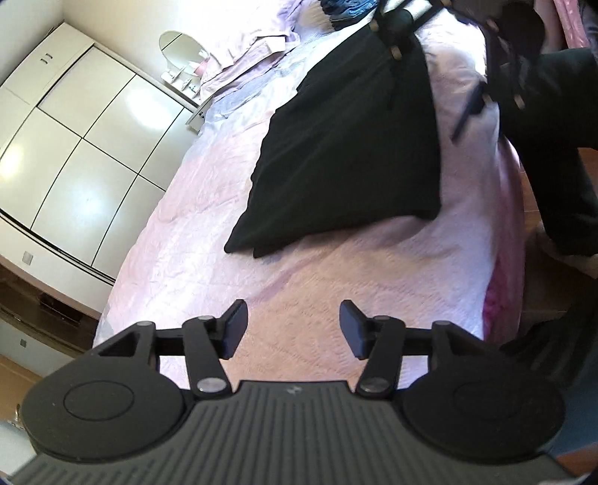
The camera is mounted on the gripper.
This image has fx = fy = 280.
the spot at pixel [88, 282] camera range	1.66 m.
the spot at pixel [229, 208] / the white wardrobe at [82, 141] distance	2.11 m.
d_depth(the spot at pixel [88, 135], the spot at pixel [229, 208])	1.17 m.
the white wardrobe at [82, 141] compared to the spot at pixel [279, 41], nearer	The spot at pixel [279, 41].
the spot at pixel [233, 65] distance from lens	1.09 m.
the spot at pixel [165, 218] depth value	0.97 m.
